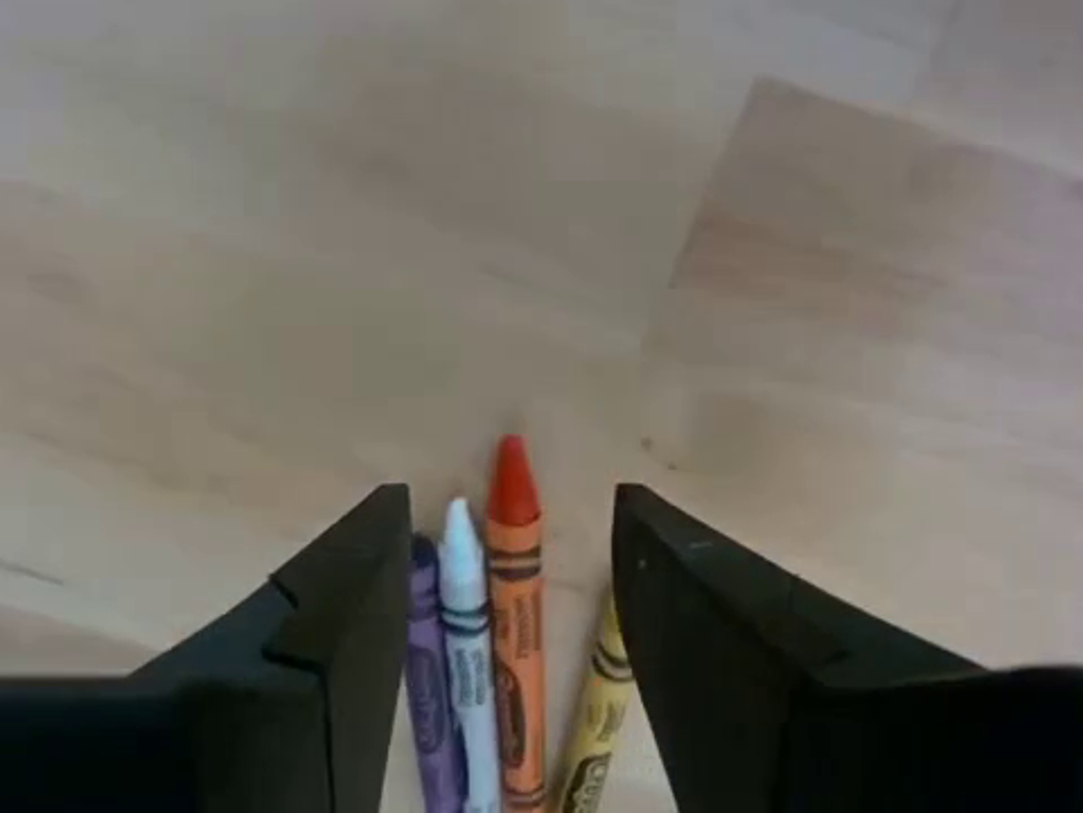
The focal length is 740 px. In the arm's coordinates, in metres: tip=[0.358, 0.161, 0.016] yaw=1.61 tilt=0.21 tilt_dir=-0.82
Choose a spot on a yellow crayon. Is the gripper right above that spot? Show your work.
Yellow crayon: pixel (599, 721)
Spot straight below the gripper: (533, 477)
Offset right in the image: about 0.016 m
Offset up in the image: about -0.054 m
Image right, in the arm's axes = (cos(yaw), sin(yaw)) = (cos(1.61), sin(1.61)) = (-0.039, 0.999)
Image up, in the arm's axes = (-sin(yaw), cos(yaw)) = (-0.999, -0.039)
Move = offset right * image right + offset up * image up = 0.016 * (-0.039, 0.999) + (-0.054) * (-0.999, -0.039) = (0.053, 0.018) m
New position = tip + move = (0.358, 0.161) + (0.053, 0.018) = (0.411, 0.179) m
Length of the move = sqrt(0.053^2 + 0.018^2) = 0.056 m
Lined up (within 0.02 m)? 0.056 >= 0.02, so no
